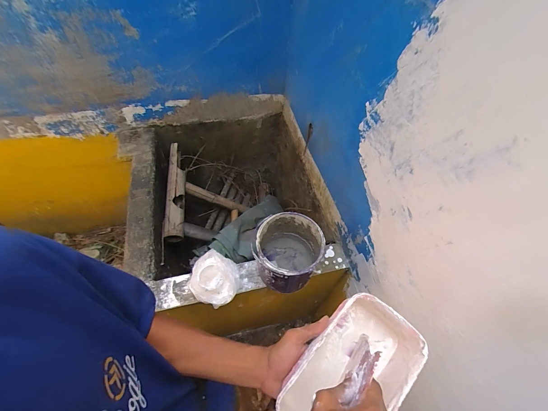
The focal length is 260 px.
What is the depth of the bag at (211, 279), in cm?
78.7
